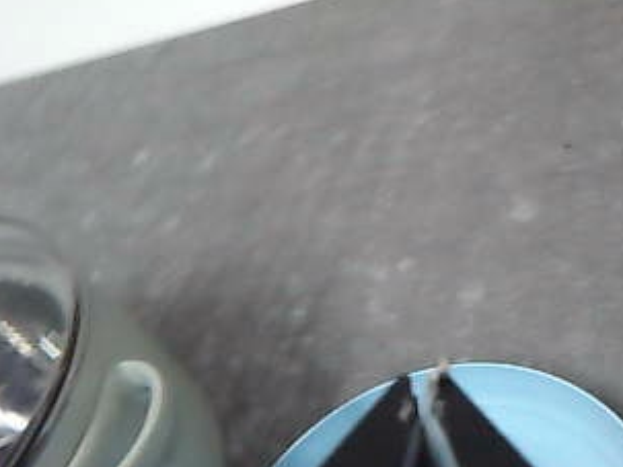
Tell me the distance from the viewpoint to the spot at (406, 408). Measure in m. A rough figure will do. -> about 0.11 m
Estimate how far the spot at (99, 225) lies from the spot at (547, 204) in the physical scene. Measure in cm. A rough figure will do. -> about 36 cm
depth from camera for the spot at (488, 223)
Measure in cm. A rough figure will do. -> about 52 cm
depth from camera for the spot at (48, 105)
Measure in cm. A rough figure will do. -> about 94 cm
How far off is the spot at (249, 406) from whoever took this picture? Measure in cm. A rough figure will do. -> about 51 cm
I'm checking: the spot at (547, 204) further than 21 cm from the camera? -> yes
